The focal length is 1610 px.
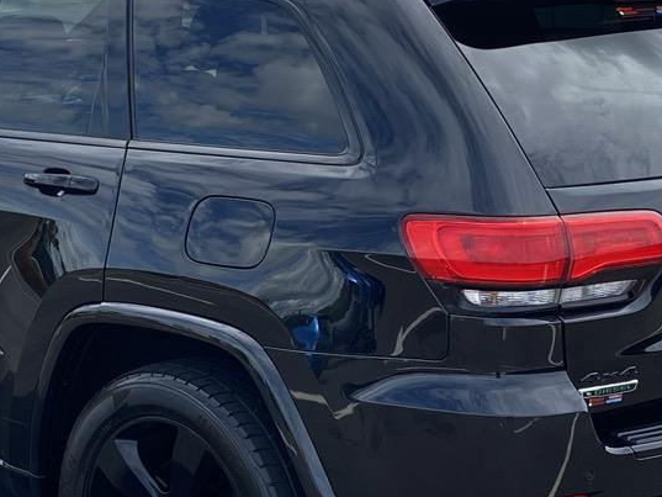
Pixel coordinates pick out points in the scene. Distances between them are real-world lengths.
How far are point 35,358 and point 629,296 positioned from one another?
149 centimetres

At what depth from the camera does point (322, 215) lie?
3.43 metres

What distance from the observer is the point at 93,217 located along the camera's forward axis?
12.5ft

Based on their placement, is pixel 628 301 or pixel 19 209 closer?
pixel 628 301

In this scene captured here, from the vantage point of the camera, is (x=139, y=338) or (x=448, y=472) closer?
(x=448, y=472)

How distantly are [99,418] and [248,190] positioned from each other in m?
0.71

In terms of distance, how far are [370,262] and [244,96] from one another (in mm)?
597

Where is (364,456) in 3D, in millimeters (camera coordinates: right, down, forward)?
(69, 436, 3369)

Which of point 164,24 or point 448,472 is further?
point 164,24

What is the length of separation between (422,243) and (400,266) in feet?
0.22

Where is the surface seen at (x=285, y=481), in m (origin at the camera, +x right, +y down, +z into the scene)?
(-0.10, 0.51, 3.54)

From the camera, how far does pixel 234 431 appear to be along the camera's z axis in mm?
3561

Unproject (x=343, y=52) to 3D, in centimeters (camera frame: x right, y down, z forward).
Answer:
(3, -43, 355)

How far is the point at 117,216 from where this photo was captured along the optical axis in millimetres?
3768

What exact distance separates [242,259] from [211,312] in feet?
0.47

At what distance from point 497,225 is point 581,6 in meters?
0.74

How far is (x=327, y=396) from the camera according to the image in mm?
3404

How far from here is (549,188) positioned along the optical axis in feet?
10.9

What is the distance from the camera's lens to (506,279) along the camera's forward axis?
3.24m

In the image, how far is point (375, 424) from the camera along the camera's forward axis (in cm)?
334

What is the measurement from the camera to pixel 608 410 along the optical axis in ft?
11.0
